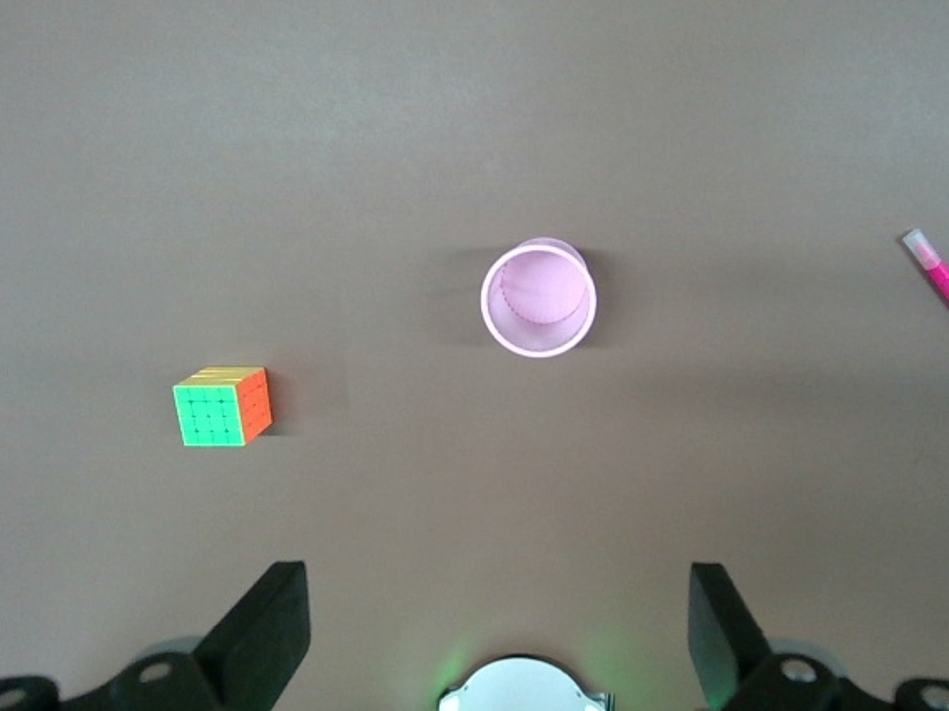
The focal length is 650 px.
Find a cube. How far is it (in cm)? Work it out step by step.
Pixel: (224, 403)
Edges: (223, 368), (223, 446)
Apparent size = 446 − 368 = 78 px
Actual size ≈ 7.5 cm
Depth = focal length × actual size ÷ apparent size = 650 × 7.5 ÷ 78 = 62.5 cm
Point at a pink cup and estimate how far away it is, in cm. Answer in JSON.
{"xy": [540, 299], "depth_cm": 59.6}
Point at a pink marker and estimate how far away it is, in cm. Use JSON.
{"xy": [938, 269], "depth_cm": 56.8}
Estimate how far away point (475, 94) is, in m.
0.559
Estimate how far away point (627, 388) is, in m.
0.620
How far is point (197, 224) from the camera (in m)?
0.602
